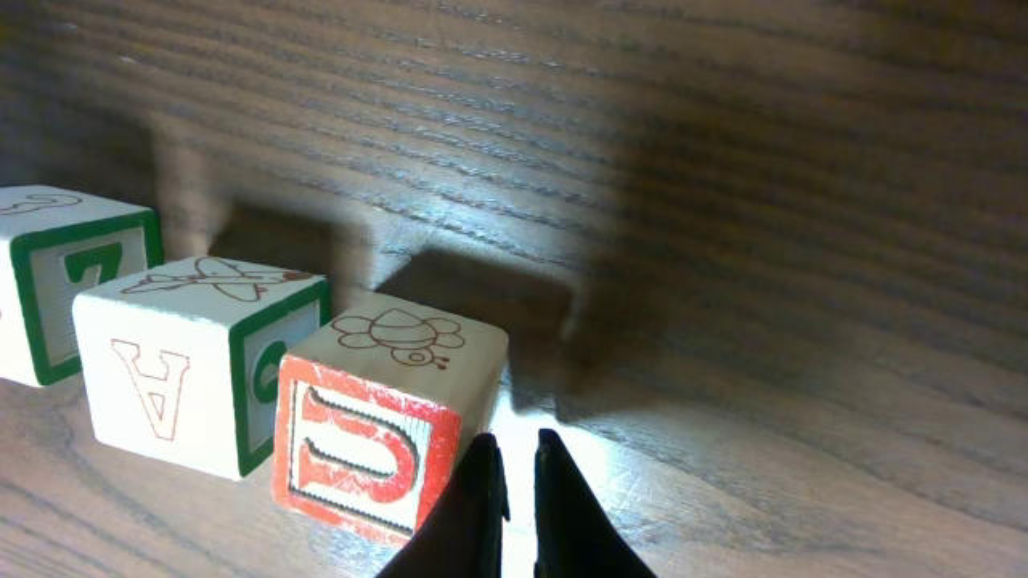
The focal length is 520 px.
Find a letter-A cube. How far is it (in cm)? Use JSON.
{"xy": [190, 326], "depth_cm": 8.2}
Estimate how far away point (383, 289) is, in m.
0.104
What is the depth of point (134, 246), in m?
0.107
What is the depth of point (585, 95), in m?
0.085
